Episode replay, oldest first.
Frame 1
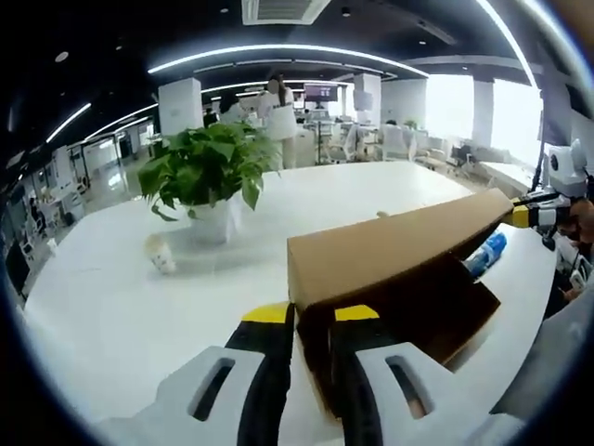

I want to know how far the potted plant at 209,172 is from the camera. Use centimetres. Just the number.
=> 36.8
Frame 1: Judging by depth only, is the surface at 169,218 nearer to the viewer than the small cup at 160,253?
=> No.
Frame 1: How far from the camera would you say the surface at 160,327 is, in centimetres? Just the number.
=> 24.8
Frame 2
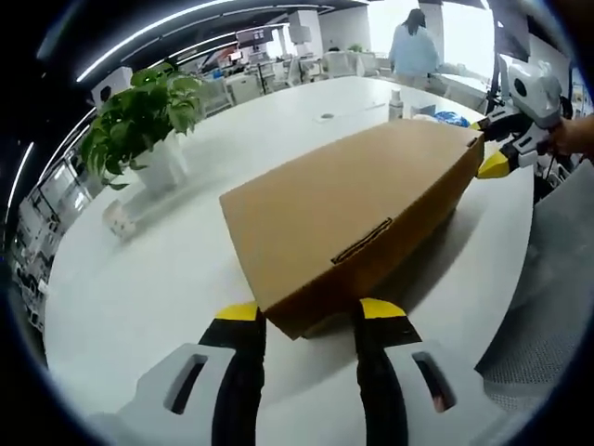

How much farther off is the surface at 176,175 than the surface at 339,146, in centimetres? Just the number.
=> 20.5
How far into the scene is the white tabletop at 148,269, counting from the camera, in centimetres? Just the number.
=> 25.5
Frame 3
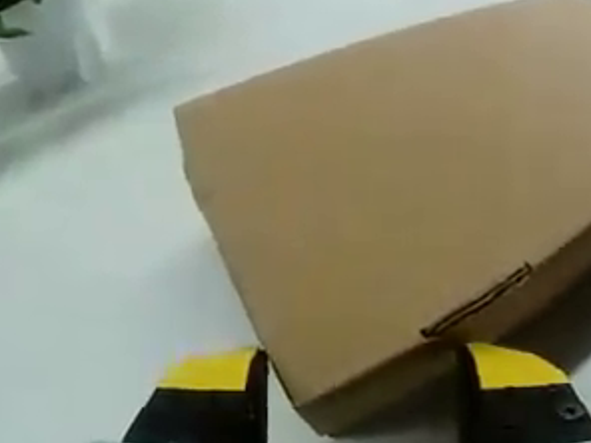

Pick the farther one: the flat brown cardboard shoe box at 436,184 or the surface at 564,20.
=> surface at 564,20
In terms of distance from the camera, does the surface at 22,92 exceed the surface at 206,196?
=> Yes.
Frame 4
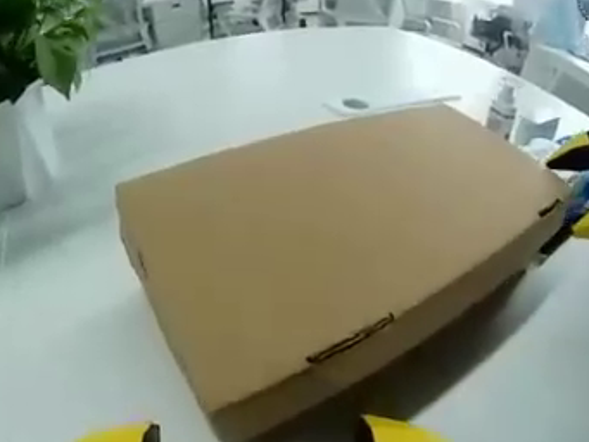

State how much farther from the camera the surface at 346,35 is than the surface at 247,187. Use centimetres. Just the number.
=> 77.8
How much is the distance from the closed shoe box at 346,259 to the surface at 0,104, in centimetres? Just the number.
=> 35.4
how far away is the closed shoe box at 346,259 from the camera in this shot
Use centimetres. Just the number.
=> 16.2
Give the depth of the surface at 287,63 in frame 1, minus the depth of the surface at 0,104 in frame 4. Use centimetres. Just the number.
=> 413.1
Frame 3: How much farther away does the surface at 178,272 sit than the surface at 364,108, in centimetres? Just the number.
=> 8.3
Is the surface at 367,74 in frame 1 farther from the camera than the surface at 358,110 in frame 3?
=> Yes.
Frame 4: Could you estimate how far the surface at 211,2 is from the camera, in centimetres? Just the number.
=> 295.2
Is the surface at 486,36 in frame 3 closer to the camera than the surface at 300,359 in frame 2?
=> No.
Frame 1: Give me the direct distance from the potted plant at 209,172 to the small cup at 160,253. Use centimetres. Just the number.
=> 21.6
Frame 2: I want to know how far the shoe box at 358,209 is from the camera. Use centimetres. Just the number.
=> 11.6
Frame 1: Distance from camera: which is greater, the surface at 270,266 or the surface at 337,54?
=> surface at 337,54
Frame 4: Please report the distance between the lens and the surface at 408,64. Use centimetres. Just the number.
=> 75.9
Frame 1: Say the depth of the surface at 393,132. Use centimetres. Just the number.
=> 277.8
